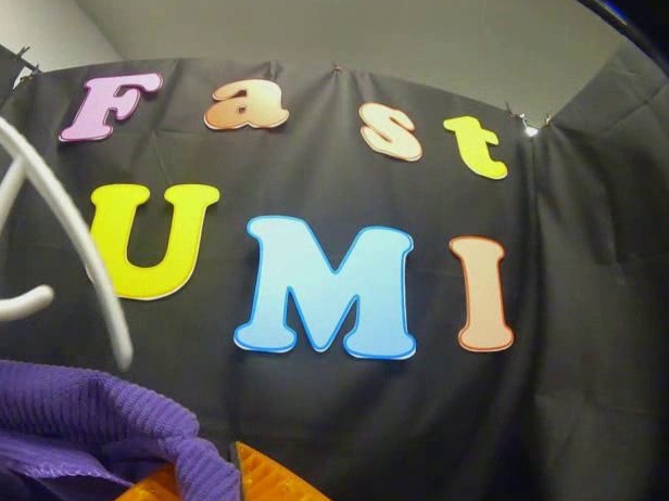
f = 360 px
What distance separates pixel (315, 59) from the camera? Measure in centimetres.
Roughly 250.3 cm.
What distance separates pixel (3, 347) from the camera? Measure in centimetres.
Roughly 48.0 cm.
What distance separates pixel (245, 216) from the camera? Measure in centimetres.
Roughly 71.5 cm.
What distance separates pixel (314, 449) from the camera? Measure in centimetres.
Roughly 55.4 cm.
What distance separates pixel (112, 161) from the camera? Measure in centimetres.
Roughly 71.2 cm.
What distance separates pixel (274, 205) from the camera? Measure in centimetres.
Roughly 73.7 cm.
